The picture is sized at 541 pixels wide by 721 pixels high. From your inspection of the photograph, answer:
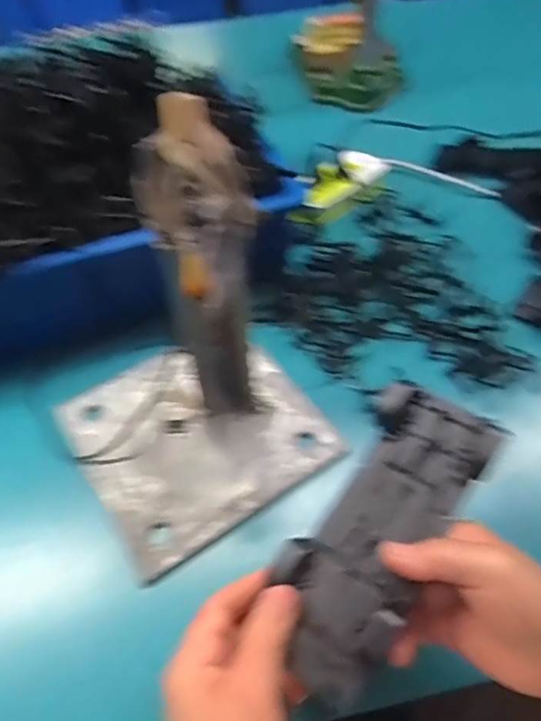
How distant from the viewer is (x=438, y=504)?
0.334 metres

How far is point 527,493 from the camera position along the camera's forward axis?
510 mm

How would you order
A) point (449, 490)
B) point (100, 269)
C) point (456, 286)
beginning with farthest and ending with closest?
point (456, 286) > point (100, 269) > point (449, 490)

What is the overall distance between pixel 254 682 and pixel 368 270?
426 millimetres

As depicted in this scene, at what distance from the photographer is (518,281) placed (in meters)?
0.566

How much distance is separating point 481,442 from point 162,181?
9.86 inches

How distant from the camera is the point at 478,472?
32.8 cm

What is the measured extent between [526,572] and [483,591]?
2.6 cm

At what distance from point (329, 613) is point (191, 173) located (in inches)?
10.45

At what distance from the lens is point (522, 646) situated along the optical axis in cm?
28.5

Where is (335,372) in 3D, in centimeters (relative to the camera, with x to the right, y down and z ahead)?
(6.3, 1.2, 51.2)

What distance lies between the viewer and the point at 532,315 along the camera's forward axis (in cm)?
53.8

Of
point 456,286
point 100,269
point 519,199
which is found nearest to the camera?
point 100,269

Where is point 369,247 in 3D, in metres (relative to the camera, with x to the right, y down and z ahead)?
(0.115, -0.131, 0.612)

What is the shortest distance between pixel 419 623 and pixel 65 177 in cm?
45.5

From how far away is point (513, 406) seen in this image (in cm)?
48.8

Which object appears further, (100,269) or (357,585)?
(100,269)

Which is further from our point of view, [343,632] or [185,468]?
[185,468]

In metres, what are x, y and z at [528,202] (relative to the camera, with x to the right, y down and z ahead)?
(0.305, -0.186, 0.620)

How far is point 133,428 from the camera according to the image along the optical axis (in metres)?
0.466

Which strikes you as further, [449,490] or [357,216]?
[357,216]

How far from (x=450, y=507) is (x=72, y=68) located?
507 mm

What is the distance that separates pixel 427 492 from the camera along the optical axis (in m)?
0.339
